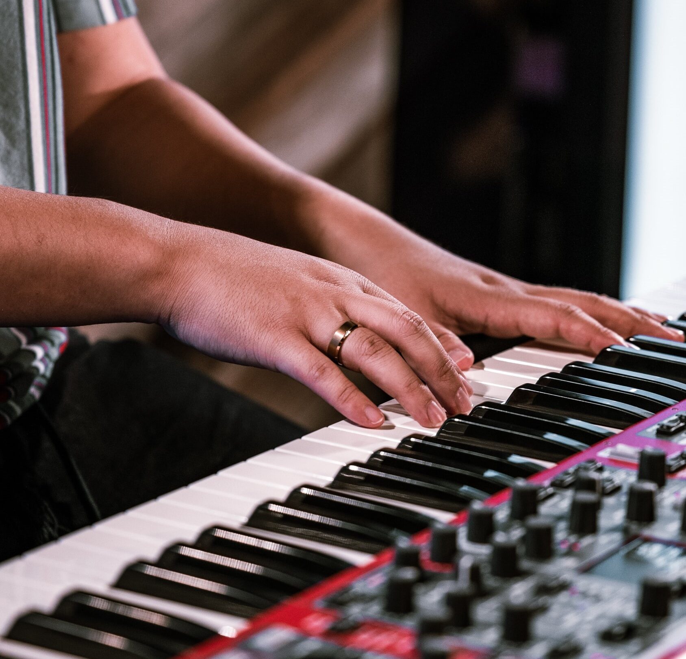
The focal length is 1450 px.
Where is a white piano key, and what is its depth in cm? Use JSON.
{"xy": [272, 476], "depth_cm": 71.9}
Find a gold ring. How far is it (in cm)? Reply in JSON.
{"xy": [340, 340], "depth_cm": 78.1}
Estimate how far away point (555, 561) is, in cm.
61.7
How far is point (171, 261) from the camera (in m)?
0.795
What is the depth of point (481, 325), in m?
0.945
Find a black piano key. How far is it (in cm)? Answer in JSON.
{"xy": [131, 622], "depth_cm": 58.9}
